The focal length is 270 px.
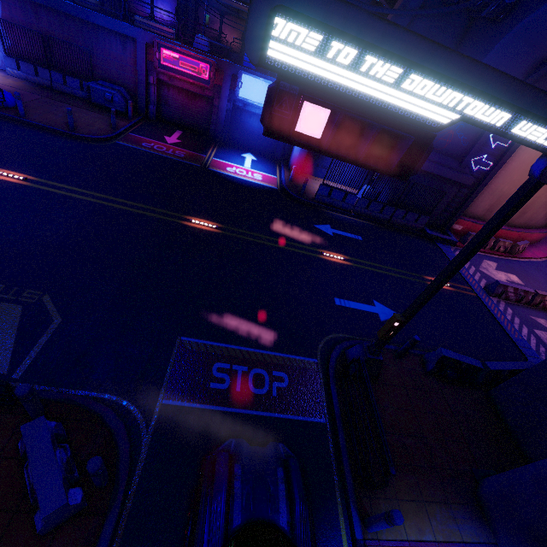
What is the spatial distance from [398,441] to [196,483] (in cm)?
512

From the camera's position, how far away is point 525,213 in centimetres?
2091

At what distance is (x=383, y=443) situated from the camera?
5715mm

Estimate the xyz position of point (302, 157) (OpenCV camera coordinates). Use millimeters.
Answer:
(2064, -8105, 19141)

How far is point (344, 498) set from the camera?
6031 millimetres

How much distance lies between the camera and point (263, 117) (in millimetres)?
3936

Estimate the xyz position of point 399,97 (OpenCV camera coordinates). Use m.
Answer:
(1.76, -2.46, 3.83)

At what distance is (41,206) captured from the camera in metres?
9.88

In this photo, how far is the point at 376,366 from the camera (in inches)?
318

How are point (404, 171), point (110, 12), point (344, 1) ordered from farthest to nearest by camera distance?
point (110, 12)
point (404, 171)
point (344, 1)

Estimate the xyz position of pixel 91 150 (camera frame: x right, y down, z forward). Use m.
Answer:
(-9.21, -6.19, 13.80)

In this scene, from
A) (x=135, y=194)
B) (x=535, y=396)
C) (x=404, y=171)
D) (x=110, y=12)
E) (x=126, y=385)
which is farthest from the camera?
(x=110, y=12)

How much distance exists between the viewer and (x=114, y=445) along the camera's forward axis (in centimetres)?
537

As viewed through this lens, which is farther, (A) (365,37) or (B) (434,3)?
(B) (434,3)

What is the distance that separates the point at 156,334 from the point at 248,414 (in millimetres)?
3259

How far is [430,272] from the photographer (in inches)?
593

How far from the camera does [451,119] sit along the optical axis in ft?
13.1

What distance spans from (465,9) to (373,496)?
2217cm

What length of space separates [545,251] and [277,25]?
3158 cm

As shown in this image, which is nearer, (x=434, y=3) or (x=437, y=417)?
(x=437, y=417)

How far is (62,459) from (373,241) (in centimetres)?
1539

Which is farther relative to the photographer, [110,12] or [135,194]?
[110,12]

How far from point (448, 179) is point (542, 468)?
52.0 ft
